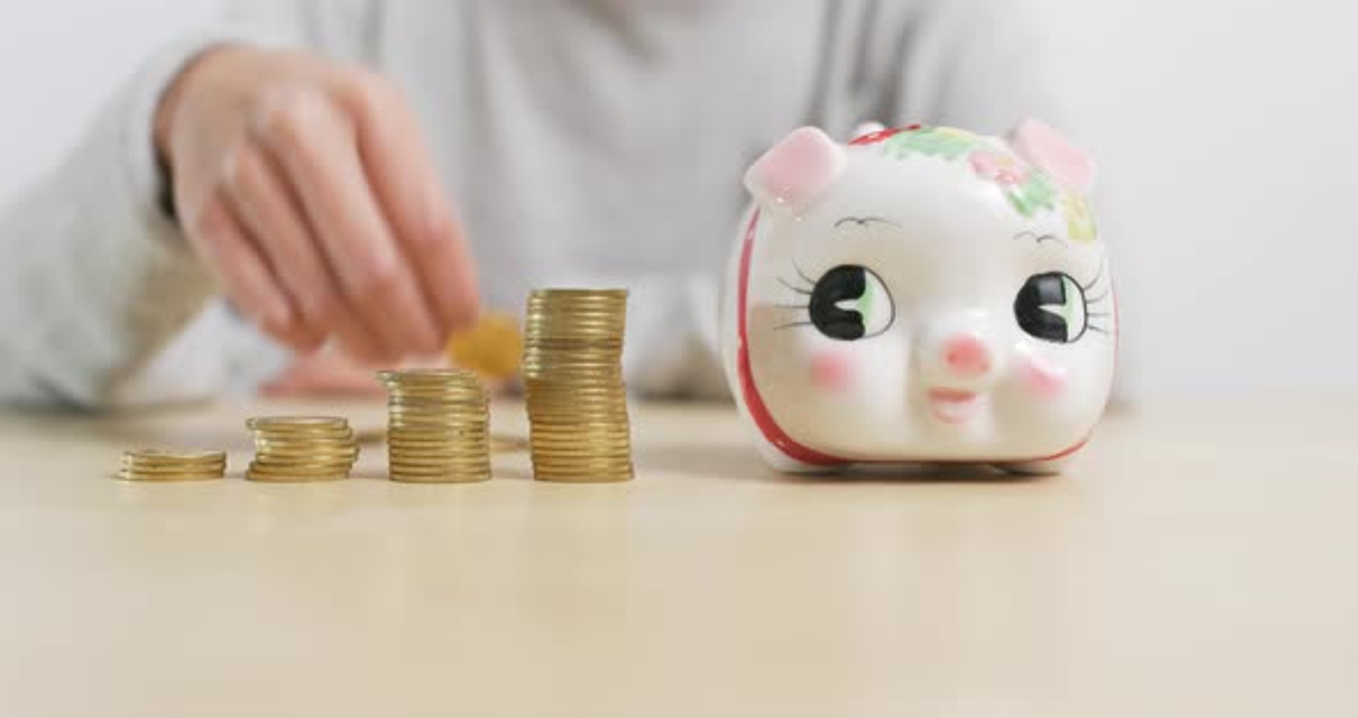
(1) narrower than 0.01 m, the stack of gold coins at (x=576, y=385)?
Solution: No
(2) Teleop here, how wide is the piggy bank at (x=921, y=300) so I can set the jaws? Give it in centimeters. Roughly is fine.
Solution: About 8 cm
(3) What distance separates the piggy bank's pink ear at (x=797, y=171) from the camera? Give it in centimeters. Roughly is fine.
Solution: About 51 cm
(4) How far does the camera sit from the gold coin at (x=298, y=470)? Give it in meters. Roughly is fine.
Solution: About 0.53 m
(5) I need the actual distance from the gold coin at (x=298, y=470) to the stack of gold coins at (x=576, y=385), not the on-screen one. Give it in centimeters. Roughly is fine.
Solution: About 7 cm
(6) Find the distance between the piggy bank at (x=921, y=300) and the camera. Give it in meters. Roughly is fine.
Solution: About 0.51 m
